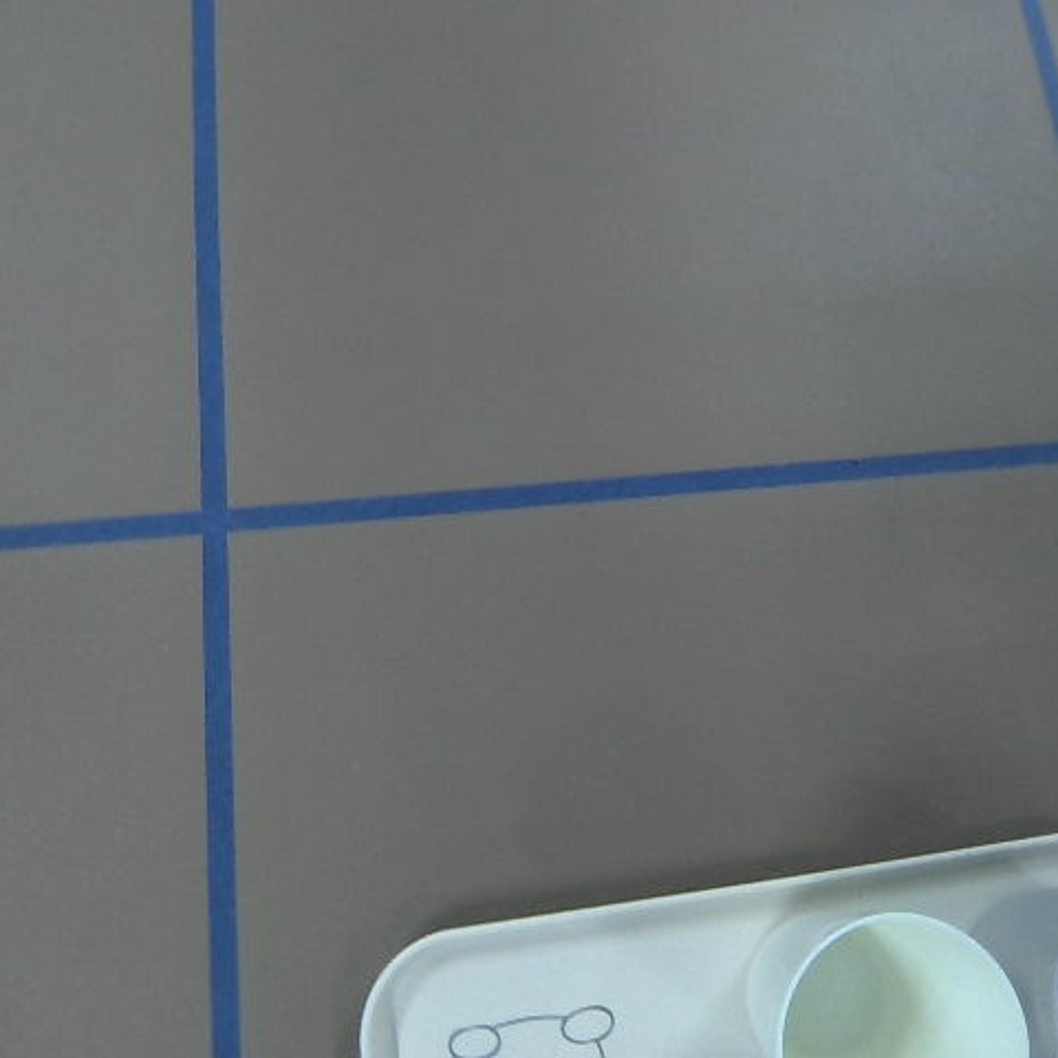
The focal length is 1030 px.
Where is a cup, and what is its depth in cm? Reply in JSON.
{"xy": [882, 986], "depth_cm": 38.8}
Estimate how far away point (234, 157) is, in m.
0.45
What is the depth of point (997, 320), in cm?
46.3
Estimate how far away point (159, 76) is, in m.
0.46
